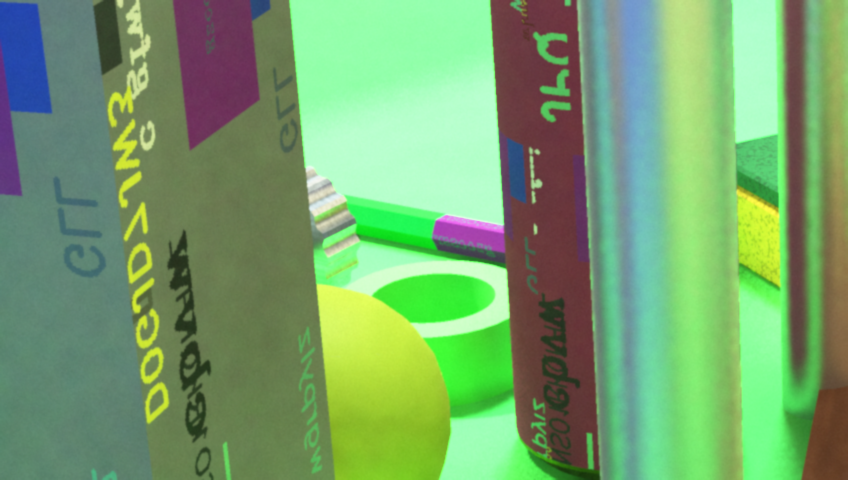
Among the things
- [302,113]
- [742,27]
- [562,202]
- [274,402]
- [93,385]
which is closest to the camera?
[93,385]

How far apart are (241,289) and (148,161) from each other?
4.3 centimetres

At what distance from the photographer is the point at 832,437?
21.05 inches

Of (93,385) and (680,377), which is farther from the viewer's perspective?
(93,385)

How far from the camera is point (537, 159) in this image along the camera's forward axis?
514mm

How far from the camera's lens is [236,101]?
41.4cm

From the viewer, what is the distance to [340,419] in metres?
0.484

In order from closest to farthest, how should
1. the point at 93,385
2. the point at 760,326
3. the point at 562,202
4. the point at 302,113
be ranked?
the point at 93,385, the point at 562,202, the point at 760,326, the point at 302,113

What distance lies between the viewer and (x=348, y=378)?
48.6cm

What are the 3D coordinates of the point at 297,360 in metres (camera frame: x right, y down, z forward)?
(-0.024, 0.023, 0.446)

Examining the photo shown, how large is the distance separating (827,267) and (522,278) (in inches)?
2.87

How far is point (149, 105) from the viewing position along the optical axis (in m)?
0.385

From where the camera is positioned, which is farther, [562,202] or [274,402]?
[562,202]

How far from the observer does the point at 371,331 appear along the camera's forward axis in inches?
19.54

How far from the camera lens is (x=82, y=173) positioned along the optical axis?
0.378m

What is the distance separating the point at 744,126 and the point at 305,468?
1.122 feet

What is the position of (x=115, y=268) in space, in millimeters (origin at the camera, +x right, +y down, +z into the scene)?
(-50, 5, 382)

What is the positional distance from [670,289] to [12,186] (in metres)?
0.129

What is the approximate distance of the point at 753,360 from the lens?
595 millimetres

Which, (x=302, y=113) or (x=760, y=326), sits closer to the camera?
(x=760, y=326)

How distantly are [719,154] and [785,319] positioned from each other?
0.267 m

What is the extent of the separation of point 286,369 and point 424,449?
6.3 centimetres

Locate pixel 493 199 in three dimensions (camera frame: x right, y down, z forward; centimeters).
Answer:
(2.1, -1.2, 71.5)
